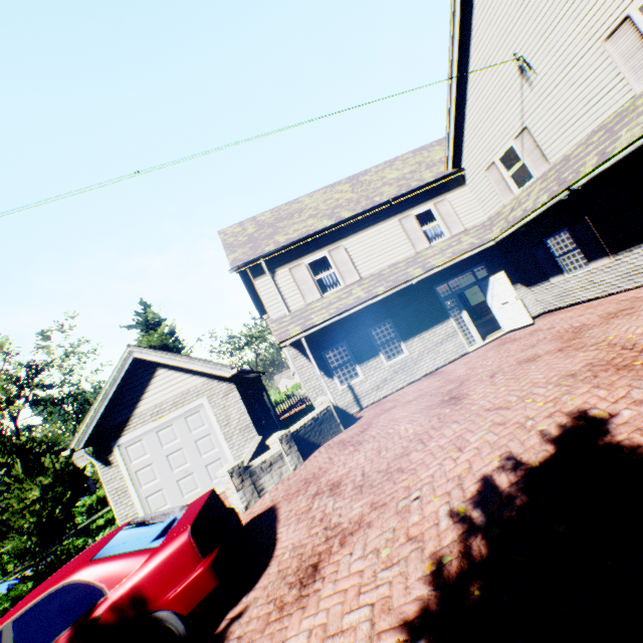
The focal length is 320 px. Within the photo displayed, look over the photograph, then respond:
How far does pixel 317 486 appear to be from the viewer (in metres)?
5.87

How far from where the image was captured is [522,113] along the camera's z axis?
10.4 meters

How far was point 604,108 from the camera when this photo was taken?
8.38 meters

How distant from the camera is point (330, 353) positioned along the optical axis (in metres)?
12.6

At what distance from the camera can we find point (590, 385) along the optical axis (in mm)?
4500

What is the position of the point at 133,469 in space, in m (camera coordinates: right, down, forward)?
(-6.54, 5.14, 11.16)

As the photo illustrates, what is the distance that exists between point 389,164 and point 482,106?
759 centimetres

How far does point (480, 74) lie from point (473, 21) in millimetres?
1510

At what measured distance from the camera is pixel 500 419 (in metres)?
4.84

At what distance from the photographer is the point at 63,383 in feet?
129

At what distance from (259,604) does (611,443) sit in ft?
13.5

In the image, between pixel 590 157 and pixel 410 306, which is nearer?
pixel 590 157

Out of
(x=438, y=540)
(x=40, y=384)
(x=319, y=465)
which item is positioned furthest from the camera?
(x=40, y=384)

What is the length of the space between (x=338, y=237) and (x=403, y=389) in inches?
257

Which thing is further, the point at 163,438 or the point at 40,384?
the point at 40,384

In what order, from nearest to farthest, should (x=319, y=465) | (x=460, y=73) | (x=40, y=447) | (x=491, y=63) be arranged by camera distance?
(x=319, y=465)
(x=491, y=63)
(x=460, y=73)
(x=40, y=447)

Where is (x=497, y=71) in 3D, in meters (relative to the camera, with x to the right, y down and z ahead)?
(5.77, -8.17, 10.52)

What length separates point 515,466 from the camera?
11.6ft

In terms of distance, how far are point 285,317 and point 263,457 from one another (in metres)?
5.83

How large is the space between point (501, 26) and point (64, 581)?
15883mm

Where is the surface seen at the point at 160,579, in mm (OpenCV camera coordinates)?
(-1827, 2920, 3643)

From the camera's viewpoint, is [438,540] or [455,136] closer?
[438,540]

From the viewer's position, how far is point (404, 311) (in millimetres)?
12820
